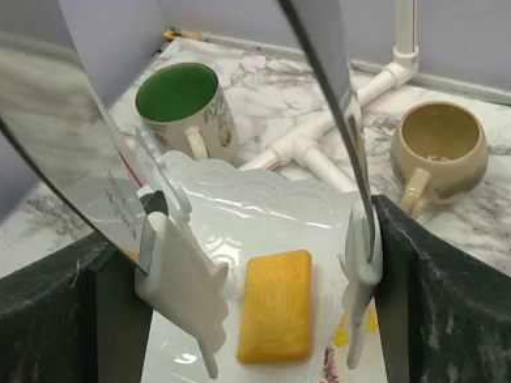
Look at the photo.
In reality, the tan mug seen at (438,149) is 10 centimetres wide.
By my estimate, the yellow biscuit seen at (276,328) is 24 centimetres from the camera.
Going straight from the green-lined mug seen at (179,102) to the tan mug seen at (438,149) covers 33 centimetres.
